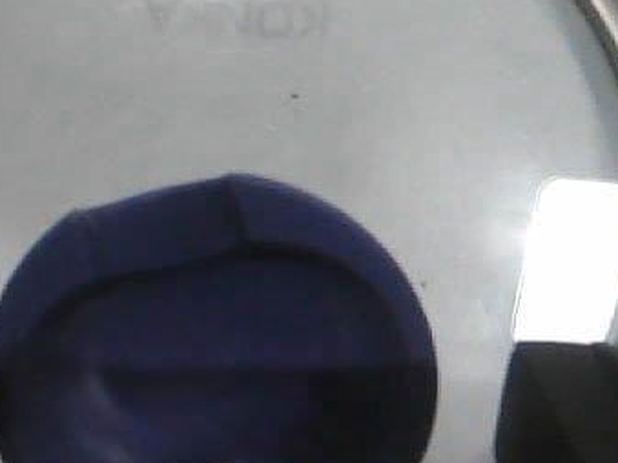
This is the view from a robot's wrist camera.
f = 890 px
(1) Camera distance of the lid near (216, 206)? Tell me briefly.
Solution: Depth: 4.4 inches.
(2) Say the depth of the spot at pixel (206, 443). Tell me briefly.
Solution: I'd estimate 4.8 inches.
(3) Which lies at a shorter distance from the camera: the spot at pixel (106, 46) or the spot at pixel (516, 425)? Tell me briefly.
Solution: That's the spot at pixel (516, 425).
(4) What is the distance between the spot at pixel (28, 124) and the lid near (216, 206), measured point to point? Tell me briefly.
Solution: 2.8 inches
(5) Can you tell if the spot at pixel (318, 137) is more than 9 inches away from the camera?
Solution: no
(6) What's the distance to the spot at pixel (252, 51) from the camera position? Tell me briefly.
Solution: The depth is 6.5 inches.
(7) Please tell me the depth of the spot at pixel (604, 254) as seen from the camera. Tell me briefly.
Solution: Somewhere near 7.1 inches.
(8) Report the depth value at the spot at pixel (28, 124). Tell me briefly.
Solution: 6.6 inches or so.
